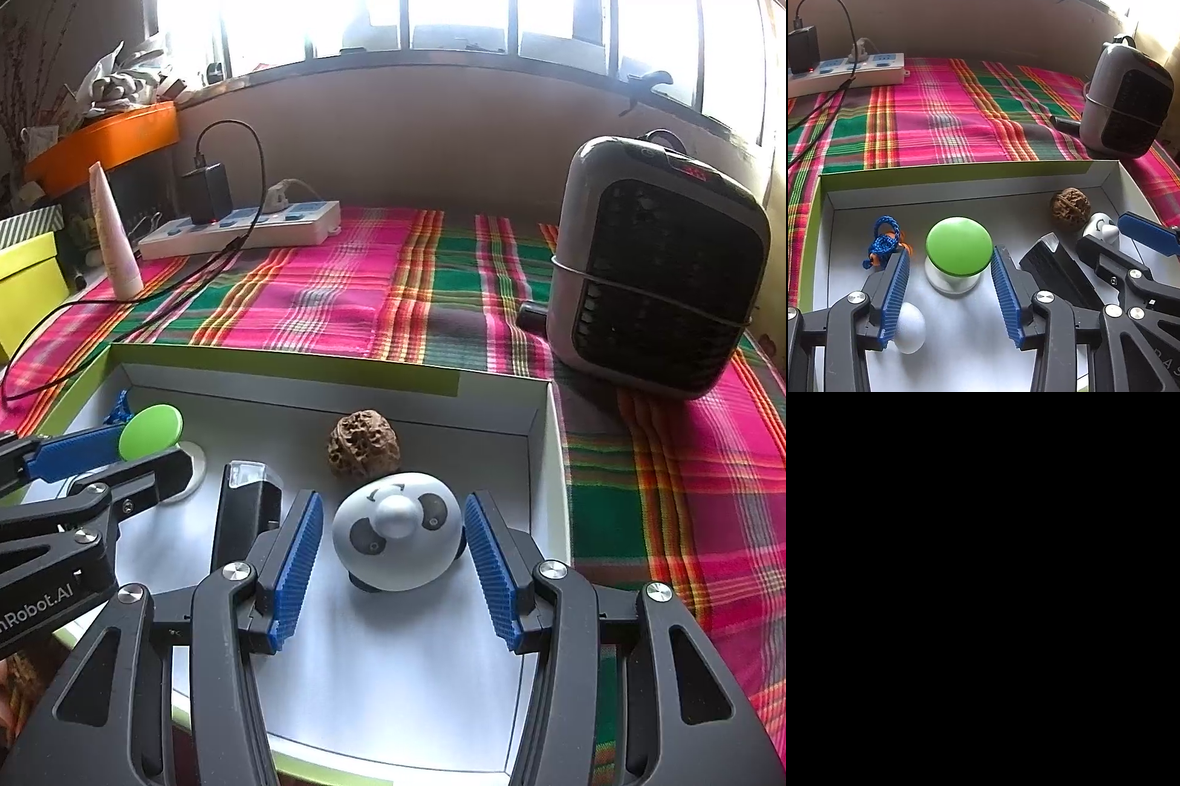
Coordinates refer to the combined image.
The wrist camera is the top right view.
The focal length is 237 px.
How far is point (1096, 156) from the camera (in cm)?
23.3
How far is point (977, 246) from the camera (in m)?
0.114
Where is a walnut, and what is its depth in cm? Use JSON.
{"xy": [1069, 207], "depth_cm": 14.6}
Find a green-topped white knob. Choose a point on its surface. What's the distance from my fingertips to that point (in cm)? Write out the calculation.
Where the fingertips would meet: at (949, 253), depth ~ 13.1 cm
Green-topped white knob: at (958, 247), depth ~ 11.2 cm
Forward = object depth - fingertip depth = 11.2 - 13.1 = -1.9 cm
Right of the fingertips ~ 0.5 cm
Down from the fingertips ~ -0.8 cm
Total distance = sqrt(forward**2 + right**2 + down**2) = sqrt((-1.9)**2 + 0.5**2 + (-0.8)**2) = 2.1 cm
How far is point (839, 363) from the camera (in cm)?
4.6
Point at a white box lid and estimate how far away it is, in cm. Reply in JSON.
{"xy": [966, 185], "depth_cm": 15.9}
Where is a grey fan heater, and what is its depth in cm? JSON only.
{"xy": [1127, 104], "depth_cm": 18.1}
